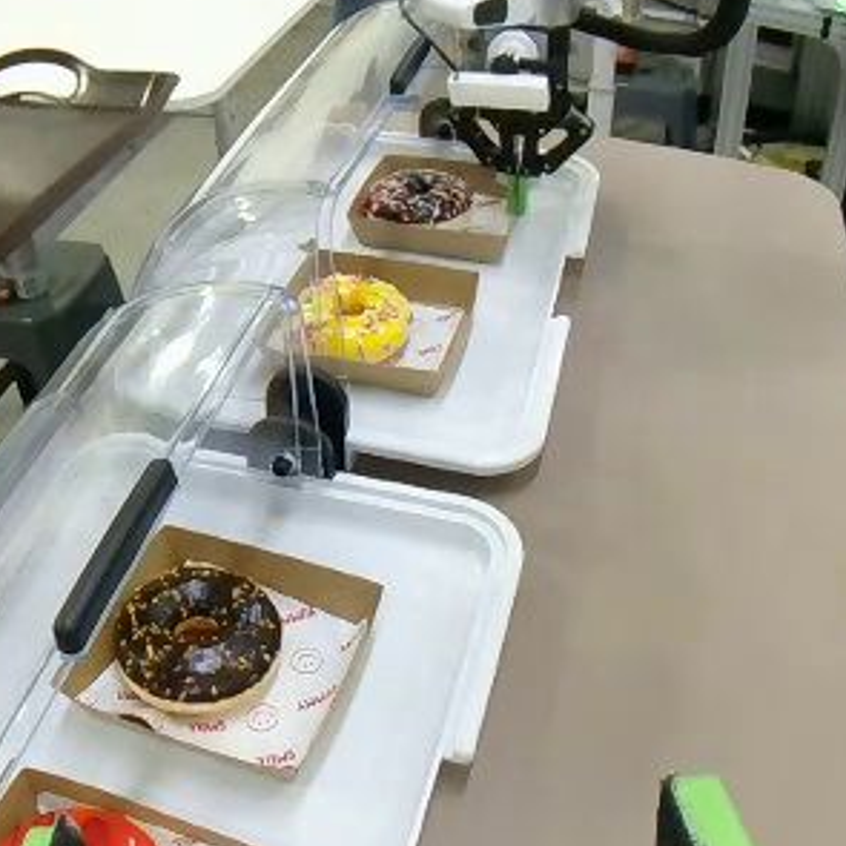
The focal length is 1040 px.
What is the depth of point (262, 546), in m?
0.602
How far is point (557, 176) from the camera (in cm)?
93.4
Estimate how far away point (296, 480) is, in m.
0.655
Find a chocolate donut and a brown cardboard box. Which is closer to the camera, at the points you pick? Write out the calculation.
Chocolate donut: pixel (199, 635), depth: about 56.2 cm
Brown cardboard box: pixel (445, 288), depth: about 79.9 cm
Comparison: 56.2 < 79.9
Closer to the camera: chocolate donut
